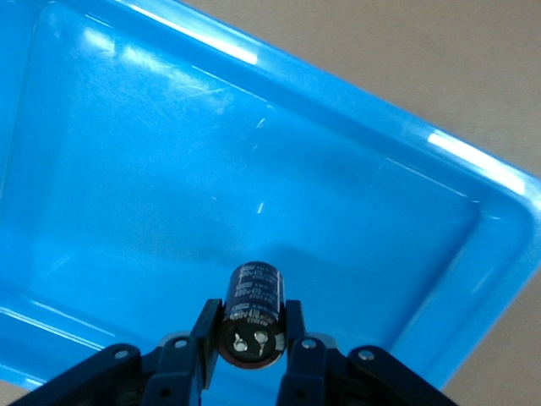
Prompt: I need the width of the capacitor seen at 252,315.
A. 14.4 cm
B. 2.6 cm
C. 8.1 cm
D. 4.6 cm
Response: B

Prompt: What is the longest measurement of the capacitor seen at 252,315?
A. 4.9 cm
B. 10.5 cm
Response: A

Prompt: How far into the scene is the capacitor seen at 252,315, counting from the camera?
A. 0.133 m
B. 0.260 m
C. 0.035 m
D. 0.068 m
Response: A

